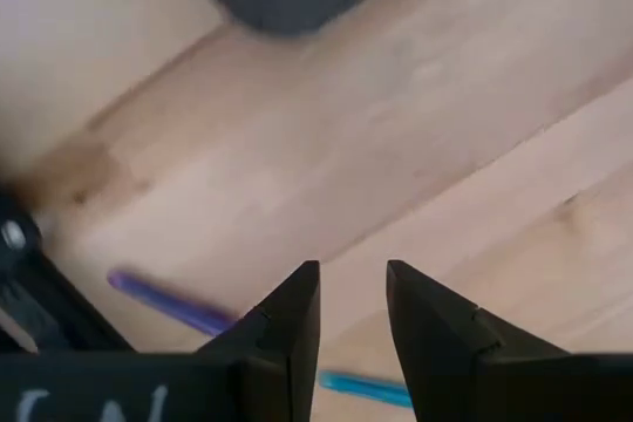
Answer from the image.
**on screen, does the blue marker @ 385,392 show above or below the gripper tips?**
The blue marker @ 385,392 appears below the gripper tips in the picture.

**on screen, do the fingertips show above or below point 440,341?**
In the shot, the fingertips are above point 440,341.

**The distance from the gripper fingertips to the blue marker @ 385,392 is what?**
The fingertips are 18.3 centimeters from the blue marker @ 385,392.

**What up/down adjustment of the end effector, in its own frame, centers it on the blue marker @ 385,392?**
The gripper's vertical error to the blue marker @ 385,392, expressed in its own frame, is 14.6 centimeters down.

